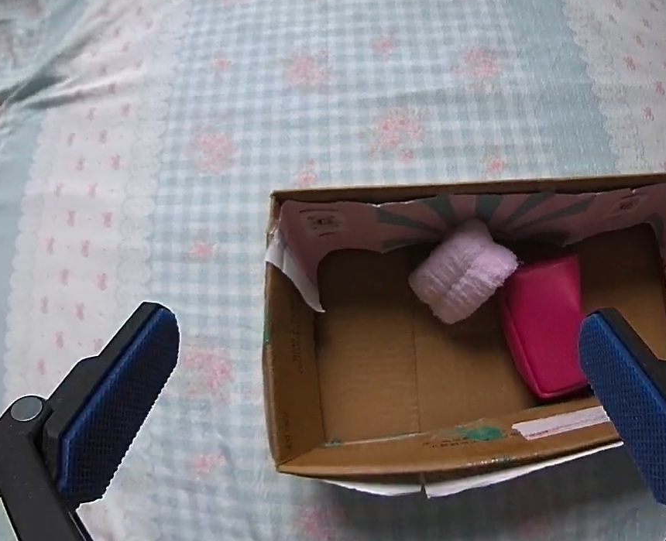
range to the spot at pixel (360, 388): 35.6 cm
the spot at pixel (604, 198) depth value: 28.6 cm
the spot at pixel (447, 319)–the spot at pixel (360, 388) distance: 8.4 cm
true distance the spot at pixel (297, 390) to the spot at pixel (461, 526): 17.1 cm
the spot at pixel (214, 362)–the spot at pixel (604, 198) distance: 32.0 cm
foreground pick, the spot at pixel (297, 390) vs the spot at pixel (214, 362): the spot at pixel (297, 390)
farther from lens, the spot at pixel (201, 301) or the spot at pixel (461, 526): the spot at pixel (201, 301)
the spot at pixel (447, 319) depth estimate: 34.3 cm
